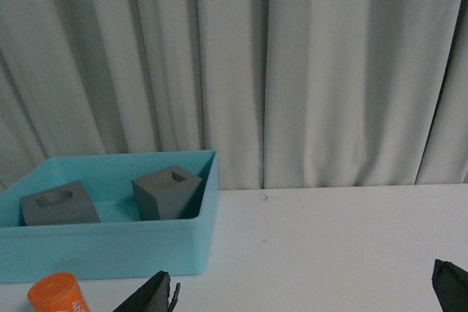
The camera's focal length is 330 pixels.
Q1. to point at the orange cylinder how must the gripper move in left right and up down
[millimeters] Leave out the unit. Positive means right and up.
A1. (-230, -200)

Q2. how far in front of the tool tip is the orange cylinder, along the approach
[millimeters] Leave out the unit.
A2. 172

